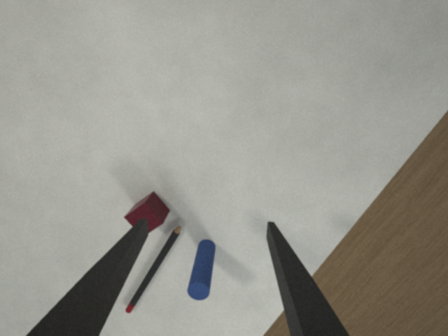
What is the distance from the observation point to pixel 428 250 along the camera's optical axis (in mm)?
1119

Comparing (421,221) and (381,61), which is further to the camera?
(421,221)

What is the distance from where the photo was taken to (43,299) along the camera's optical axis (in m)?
0.33

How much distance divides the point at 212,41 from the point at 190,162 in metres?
0.12

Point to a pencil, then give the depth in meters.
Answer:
[153,268], 0.296 meters

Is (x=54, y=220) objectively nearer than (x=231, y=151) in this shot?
No

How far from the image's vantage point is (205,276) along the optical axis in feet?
0.77

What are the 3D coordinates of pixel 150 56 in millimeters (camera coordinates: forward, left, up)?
(231, 68, 101)

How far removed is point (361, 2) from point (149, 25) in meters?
0.18

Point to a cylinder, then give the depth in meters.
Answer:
(202,271), 0.240 meters

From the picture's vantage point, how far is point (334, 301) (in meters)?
1.23

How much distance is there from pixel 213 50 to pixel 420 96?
0.19 m

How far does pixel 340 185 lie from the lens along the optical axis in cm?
26.1

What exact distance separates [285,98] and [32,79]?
0.799 feet

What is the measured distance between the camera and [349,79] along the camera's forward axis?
0.23 meters

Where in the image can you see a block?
(149, 211)

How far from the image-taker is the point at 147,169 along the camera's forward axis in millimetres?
266

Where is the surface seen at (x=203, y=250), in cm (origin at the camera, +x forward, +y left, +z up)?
(27.0, 2.2, -8.8)

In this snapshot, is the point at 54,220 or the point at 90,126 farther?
the point at 54,220

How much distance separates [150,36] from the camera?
0.740 feet
